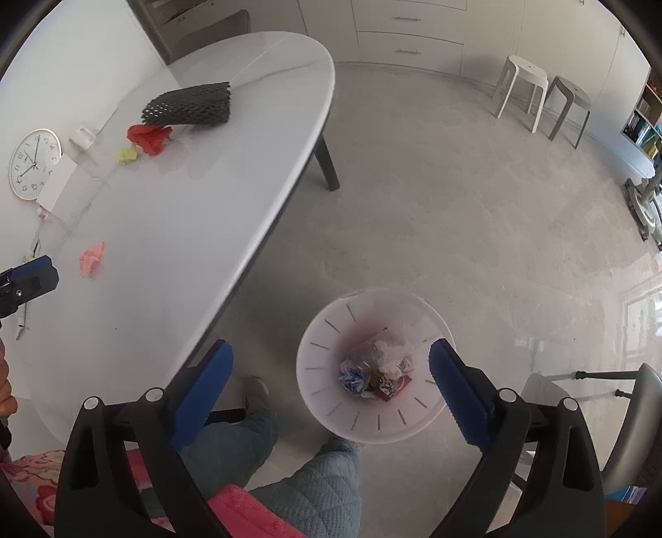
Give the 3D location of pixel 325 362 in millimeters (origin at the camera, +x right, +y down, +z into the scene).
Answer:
(-9, 178, 486)

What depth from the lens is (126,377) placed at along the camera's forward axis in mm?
190

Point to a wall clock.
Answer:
[34,164]

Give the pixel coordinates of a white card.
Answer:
(57,188)

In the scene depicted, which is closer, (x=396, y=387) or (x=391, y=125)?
(x=396, y=387)

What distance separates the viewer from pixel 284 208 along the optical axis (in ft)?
0.769

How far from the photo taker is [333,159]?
3.975ft

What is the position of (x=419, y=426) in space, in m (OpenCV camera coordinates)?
(0.136, 0.235, 0.320)

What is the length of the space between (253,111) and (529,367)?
3.841ft

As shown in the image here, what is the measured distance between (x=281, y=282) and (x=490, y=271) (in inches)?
34.13

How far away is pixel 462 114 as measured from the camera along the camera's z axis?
47.89 inches

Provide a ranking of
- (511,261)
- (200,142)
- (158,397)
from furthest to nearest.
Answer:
(511,261) > (200,142) > (158,397)

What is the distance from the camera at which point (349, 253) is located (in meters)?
1.020

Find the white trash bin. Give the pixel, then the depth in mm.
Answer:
(331, 414), 383 mm

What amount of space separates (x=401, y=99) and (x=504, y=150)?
724 millimetres

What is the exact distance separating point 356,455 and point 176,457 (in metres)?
0.810

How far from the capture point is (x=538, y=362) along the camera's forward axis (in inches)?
28.63

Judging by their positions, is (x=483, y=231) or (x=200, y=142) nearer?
(x=200, y=142)

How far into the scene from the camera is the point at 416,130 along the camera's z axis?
3.948ft

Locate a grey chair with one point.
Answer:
(633,414)

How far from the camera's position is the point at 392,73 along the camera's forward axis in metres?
1.470
